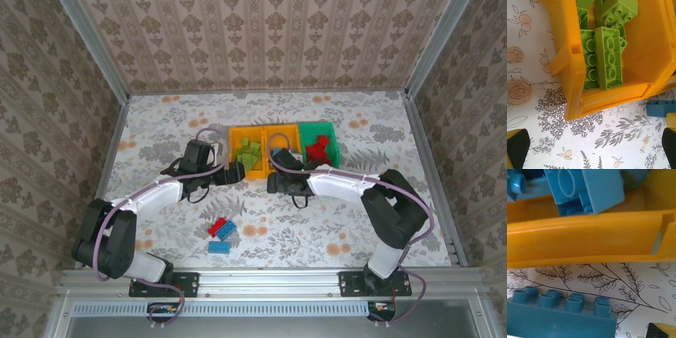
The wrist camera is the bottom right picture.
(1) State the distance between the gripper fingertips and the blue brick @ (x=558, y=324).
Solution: 1.1 centimeters.
